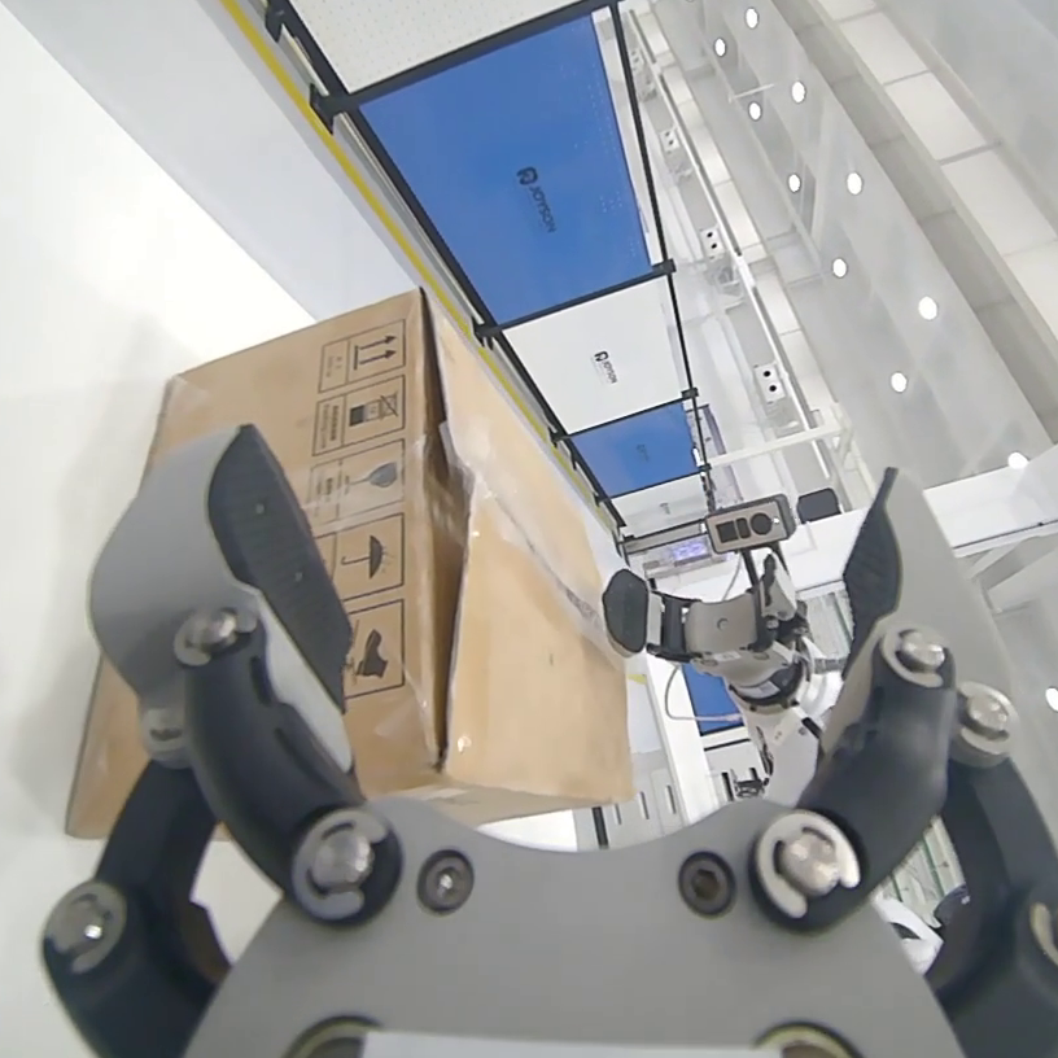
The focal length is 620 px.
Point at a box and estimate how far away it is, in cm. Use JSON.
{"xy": [484, 676], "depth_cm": 24.8}
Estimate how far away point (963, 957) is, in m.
0.064
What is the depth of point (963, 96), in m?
5.579
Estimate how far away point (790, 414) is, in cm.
731.0
